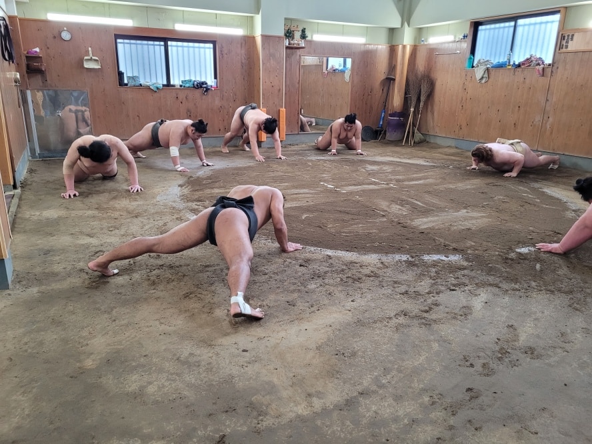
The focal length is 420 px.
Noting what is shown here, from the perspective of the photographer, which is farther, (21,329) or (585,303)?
(585,303)

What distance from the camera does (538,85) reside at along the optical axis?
20.0ft

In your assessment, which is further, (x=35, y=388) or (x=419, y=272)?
(x=419, y=272)

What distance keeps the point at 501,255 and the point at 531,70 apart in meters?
4.68

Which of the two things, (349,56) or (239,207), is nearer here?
(239,207)

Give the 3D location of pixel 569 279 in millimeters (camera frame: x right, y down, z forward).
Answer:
(1572, 331, 2434)

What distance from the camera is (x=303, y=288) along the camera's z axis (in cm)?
225

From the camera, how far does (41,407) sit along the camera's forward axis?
1.36 meters

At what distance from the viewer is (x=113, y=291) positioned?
7.09 ft

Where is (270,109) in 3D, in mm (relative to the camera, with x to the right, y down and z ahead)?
(-452, -1977, 7457)

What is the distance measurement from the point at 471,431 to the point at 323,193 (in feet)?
10.3

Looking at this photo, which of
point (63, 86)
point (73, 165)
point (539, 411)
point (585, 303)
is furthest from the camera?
point (63, 86)

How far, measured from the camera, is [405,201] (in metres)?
4.00

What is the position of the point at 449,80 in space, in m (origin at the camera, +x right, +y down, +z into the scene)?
(2.75, -2.55, 7.61)

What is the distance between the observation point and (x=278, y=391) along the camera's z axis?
1.46m

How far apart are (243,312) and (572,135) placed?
5834 mm

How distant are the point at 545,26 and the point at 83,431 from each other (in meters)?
7.06

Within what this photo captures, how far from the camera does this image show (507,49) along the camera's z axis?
652 cm

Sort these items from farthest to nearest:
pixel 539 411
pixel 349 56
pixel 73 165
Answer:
pixel 349 56 > pixel 73 165 > pixel 539 411

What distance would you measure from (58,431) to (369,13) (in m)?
8.20

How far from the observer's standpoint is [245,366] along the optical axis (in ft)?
5.21

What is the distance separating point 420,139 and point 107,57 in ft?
18.4

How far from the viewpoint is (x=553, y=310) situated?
6.84ft
